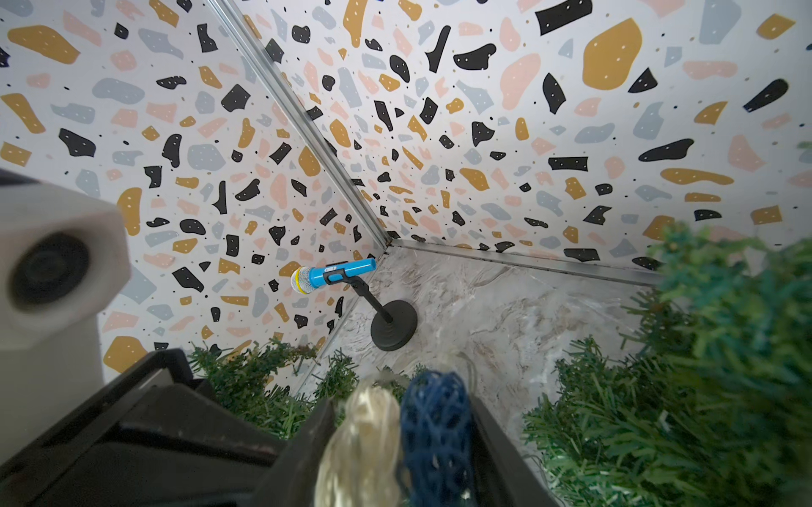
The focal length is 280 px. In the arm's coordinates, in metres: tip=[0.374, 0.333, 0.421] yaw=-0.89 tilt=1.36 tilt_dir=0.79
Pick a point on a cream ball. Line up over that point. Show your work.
Cream ball: pixel (368, 439)
Where the gripper would land: (401, 414)
Gap right in the picture ≈ -0.006 m
Gap up in the picture ≈ -0.009 m
Picture right, in the arm's axes = (cos(yaw), sin(yaw)) = (cos(-0.89), sin(-0.89)) = (0.629, -0.777)
Picture up, in the arm's axes = (-sin(yaw), cos(yaw)) = (0.777, 0.629)
Move = gap right · picture right + gap up · picture up = -0.006 · (0.629, -0.777) + (-0.009) · (0.777, 0.629) = (-0.011, -0.001) m
Goal = tip + move = (0.374, 0.333) + (-0.011, -0.001) = (0.363, 0.332) m
Distance to move = √((-0.011)² + (-0.001)²) = 0.011 m
Lined up before moving (within 0.02 m)? 0.011 < 0.02, so yes
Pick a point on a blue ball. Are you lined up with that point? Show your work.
Blue ball: pixel (435, 434)
Where the gripper would land: (401, 414)
Gap right in the picture ≈ 0.014 m
Gap up in the picture ≈ -0.010 m
Picture right, in the arm's axes = (cos(yaw), sin(yaw)) = (cos(-0.89), sin(-0.89)) = (0.629, -0.777)
Picture up, in the arm's axes = (-sin(yaw), cos(yaw)) = (0.777, 0.629)
Move = gap right · picture right + gap up · picture up = 0.014 · (0.629, -0.777) + (-0.010) · (0.777, 0.629) = (0.001, -0.017) m
Goal = tip + move = (0.374, 0.333) + (0.001, -0.017) = (0.375, 0.316) m
Distance to move = √(0.001² + (-0.017)²) = 0.017 m
Lined up (within 0.02 m)? 0.017 < 0.02, so yes
